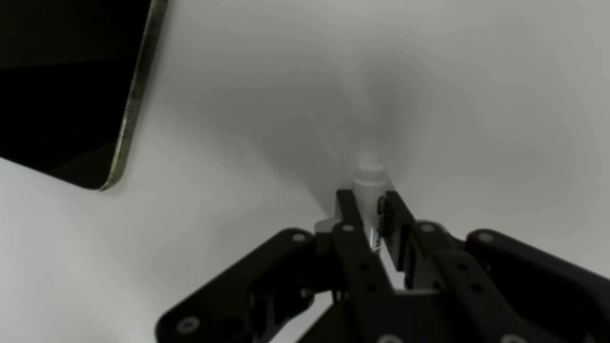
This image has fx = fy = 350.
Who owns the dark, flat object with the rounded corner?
The photo can't tell me that.
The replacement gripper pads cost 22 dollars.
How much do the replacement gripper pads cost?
22 dollars.
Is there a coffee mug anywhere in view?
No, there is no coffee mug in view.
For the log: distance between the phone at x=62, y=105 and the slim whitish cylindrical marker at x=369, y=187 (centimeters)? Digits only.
14.1
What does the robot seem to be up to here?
It seems to be grasping or placing a slim whitish object on a pale surface.
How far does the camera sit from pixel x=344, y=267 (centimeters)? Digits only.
9.8
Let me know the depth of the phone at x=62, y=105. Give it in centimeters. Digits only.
15.3
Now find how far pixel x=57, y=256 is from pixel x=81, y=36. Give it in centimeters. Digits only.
11.6
